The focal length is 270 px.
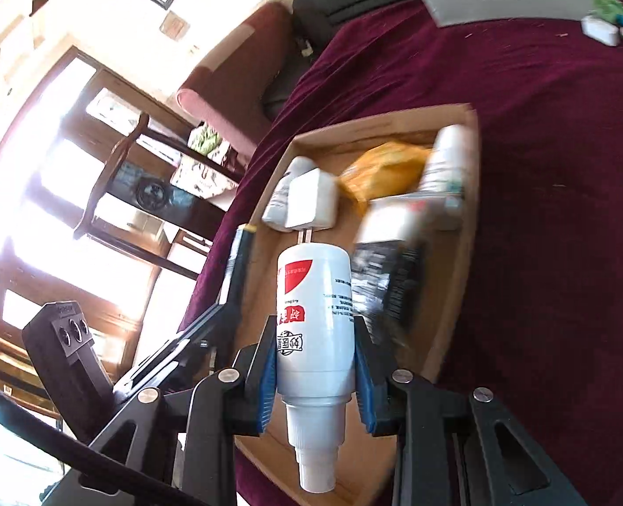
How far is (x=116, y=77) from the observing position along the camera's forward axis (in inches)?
75.94

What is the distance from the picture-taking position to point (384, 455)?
129 mm

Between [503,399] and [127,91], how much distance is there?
344.8 cm

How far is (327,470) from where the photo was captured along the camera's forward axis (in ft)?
0.242

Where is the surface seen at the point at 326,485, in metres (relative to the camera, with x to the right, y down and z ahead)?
(0.005, 0.085, 0.072)

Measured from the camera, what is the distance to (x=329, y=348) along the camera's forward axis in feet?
0.281

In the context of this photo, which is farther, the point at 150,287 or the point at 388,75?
the point at 150,287

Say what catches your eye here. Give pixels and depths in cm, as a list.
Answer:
- white bottle (315,316): 8.8 cm

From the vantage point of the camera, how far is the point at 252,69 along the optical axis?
1.131 meters

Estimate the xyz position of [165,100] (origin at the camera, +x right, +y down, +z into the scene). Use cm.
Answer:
(-165.2, -172.9, 238.7)

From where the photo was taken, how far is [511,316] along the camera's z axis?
124mm

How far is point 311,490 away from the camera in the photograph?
71 millimetres

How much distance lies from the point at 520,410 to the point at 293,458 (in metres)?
0.161

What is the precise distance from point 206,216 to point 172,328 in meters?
1.605

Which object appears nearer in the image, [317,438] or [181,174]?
[317,438]

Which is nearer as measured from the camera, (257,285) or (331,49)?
(257,285)

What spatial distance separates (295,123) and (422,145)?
21.6cm

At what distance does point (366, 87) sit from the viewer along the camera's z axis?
30.6 centimetres
